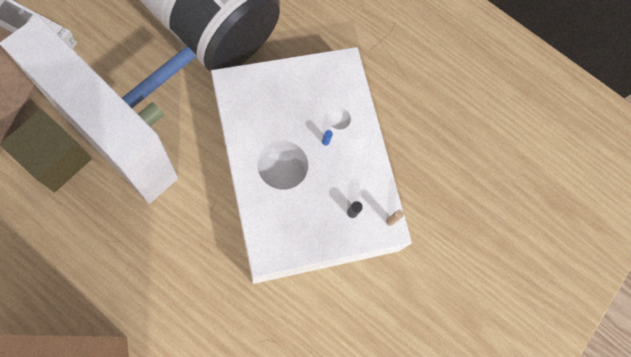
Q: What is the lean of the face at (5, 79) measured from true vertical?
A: approximately 77 deg
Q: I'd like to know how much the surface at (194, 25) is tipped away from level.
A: approximately 53 deg
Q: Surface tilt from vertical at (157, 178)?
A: approximately 0 deg
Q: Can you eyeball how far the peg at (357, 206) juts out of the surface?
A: approximately 2 centimetres
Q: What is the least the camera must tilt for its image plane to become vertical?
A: approximately 73 deg
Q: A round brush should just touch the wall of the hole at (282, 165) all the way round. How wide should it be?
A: approximately 4 centimetres
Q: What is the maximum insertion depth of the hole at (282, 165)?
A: approximately 3 centimetres
